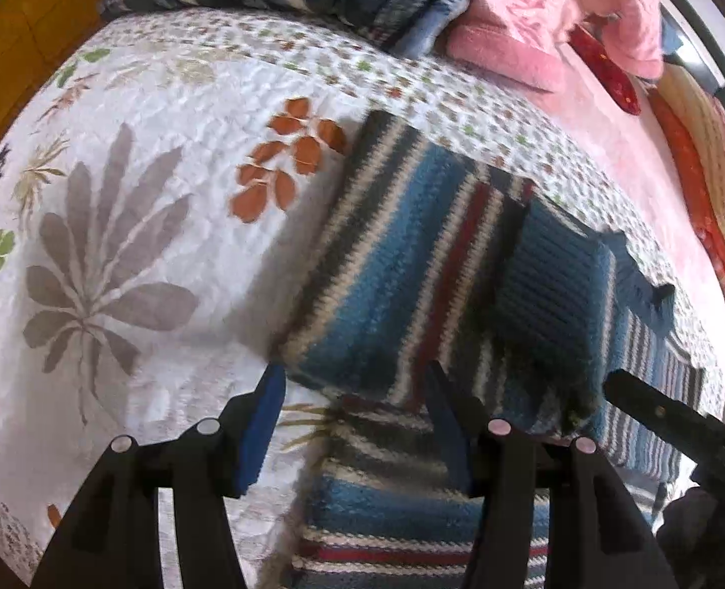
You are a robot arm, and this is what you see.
Operator: I want to know how far the spot at 597,434 is from the camera. (in cm)
Robot: 17.2
Operator: The floral quilt seen at 150,189 — depth, in cm?
Robot: 15.6
Operator: Depth reading at the spot at 234,270, in cm?
Robot: 16.1
Operator: what is distance of the spot at 126,296 to the camera
(in cm)
Robot: 14.3
Operator: Determine whether the spot at 237,233 is located at a distance greater than 8 centimetres from the camera. Return a boolean.
Robot: true
Operator: How far back from the lens is the spot at 491,74, in cm?
Robot: 25.4
Operator: How far does the floral quilt seen at 150,189 sit from the spot at 597,434, in cm?
Robot: 36.7
